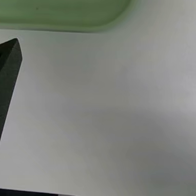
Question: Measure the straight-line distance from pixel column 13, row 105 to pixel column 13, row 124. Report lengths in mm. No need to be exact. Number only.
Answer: 16

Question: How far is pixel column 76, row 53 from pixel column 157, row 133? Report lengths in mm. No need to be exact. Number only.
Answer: 92

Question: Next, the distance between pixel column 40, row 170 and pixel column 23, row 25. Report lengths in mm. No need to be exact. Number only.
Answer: 123

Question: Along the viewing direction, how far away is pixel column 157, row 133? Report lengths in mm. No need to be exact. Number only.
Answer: 273

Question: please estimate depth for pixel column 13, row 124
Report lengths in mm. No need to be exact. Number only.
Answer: 290

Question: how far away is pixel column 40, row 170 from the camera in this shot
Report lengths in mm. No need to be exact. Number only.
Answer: 296

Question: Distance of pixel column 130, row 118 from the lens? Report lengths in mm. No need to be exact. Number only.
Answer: 274

